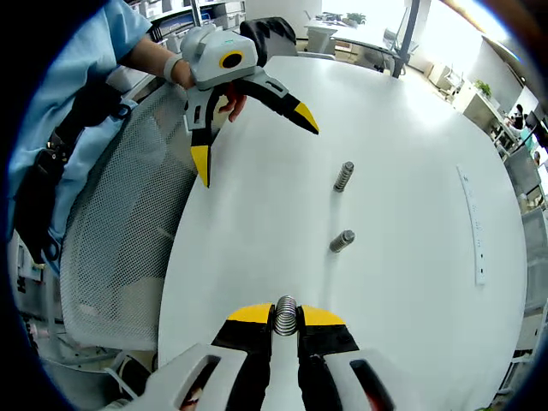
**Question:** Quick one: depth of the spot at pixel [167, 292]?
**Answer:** 8.3 inches.

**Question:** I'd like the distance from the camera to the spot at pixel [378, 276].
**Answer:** 8.3 inches.

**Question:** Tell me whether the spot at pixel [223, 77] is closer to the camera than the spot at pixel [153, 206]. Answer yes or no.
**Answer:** Yes.

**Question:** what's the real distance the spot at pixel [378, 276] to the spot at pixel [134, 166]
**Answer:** 16.0 inches.

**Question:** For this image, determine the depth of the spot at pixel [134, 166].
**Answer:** 8.5 inches.

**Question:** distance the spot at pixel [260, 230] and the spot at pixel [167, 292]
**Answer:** 6.7 inches.

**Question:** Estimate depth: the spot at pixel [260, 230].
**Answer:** 9.5 inches.

